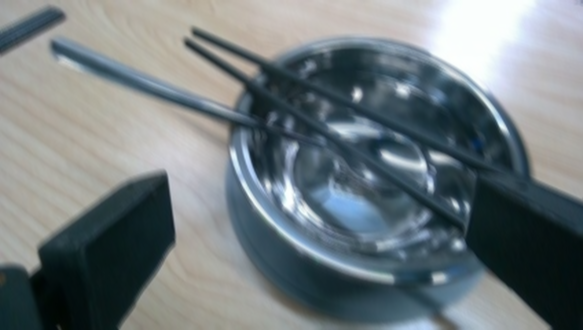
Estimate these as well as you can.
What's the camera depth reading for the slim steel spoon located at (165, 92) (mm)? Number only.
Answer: 118
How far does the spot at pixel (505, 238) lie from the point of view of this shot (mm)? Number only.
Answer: 76
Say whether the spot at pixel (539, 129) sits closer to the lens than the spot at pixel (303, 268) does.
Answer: no
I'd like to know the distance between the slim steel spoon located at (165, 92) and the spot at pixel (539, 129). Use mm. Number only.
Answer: 242
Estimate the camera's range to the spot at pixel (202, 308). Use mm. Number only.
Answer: 142
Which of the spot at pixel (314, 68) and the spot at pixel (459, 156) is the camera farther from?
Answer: spot at pixel (314, 68)
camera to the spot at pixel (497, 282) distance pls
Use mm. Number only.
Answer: 153
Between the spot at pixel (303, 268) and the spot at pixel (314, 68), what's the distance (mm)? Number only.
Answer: 110
